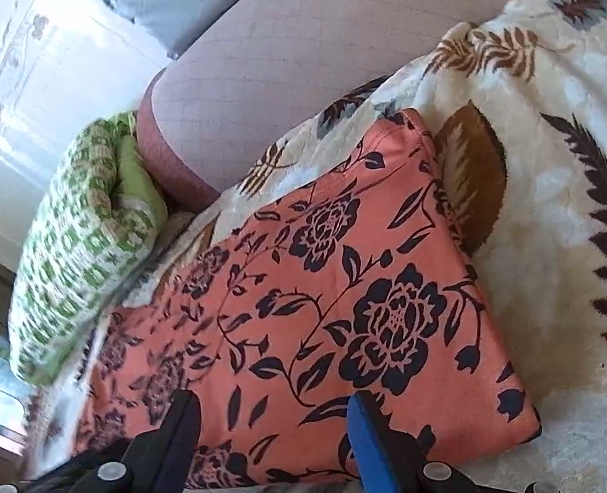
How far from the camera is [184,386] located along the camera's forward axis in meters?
0.295

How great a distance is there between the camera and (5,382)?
0.883 metres

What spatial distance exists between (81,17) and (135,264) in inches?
23.91

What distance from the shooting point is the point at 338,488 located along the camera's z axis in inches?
7.20

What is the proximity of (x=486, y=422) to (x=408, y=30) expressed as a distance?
0.476m

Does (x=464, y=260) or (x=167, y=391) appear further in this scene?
(x=167, y=391)

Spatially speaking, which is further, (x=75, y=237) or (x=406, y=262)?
(x=75, y=237)

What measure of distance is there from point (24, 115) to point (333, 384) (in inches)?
41.56

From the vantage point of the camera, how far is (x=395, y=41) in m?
0.445

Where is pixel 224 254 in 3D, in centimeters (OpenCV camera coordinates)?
(-8.4, 0.8, 39.7)

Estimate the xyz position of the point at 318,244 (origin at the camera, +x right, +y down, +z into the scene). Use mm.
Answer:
(12, -1, 298)

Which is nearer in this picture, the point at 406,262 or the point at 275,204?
the point at 406,262

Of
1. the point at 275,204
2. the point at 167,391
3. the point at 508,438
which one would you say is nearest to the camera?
the point at 508,438

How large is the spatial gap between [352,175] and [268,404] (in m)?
0.213

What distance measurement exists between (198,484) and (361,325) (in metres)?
0.152

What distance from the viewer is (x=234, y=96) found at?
0.524 metres

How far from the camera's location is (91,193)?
1.799 ft

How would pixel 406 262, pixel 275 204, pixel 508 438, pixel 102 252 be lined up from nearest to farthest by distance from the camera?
pixel 508 438
pixel 406 262
pixel 275 204
pixel 102 252

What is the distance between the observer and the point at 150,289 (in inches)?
21.18

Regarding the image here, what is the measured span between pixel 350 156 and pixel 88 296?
19.04 inches

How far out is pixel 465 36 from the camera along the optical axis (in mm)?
371

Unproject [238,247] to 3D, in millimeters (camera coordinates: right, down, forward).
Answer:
(-66, 1, 382)

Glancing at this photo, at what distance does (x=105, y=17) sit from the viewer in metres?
0.646
